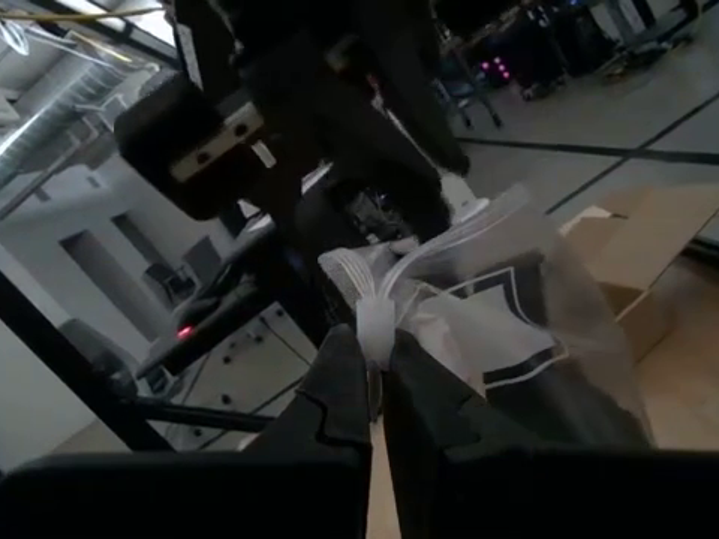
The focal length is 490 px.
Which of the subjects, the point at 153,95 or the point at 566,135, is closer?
the point at 153,95

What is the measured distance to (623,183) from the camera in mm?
2388

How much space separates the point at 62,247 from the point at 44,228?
0.822 ft

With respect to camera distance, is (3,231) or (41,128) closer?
(41,128)

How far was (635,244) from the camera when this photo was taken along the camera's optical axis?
53.5 cm

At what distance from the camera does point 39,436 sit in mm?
4287

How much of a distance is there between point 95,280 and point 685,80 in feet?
16.650

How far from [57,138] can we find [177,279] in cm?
176.7

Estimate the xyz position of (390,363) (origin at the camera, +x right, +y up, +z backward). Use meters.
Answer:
(0.005, -0.016, -0.086)

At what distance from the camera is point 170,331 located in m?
1.121

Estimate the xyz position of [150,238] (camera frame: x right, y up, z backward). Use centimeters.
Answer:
(-224.7, 33.0, -504.9)

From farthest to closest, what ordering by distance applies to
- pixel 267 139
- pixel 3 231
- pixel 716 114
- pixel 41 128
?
pixel 3 231 > pixel 41 128 > pixel 716 114 > pixel 267 139

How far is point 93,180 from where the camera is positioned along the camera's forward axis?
16.047 feet

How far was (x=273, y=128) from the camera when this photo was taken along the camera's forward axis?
20.0 cm

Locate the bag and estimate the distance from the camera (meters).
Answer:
[496, 313], 0.126 meters

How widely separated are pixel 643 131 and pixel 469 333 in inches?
119.90

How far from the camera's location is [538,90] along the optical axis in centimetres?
452.8

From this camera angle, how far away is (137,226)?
5008 mm
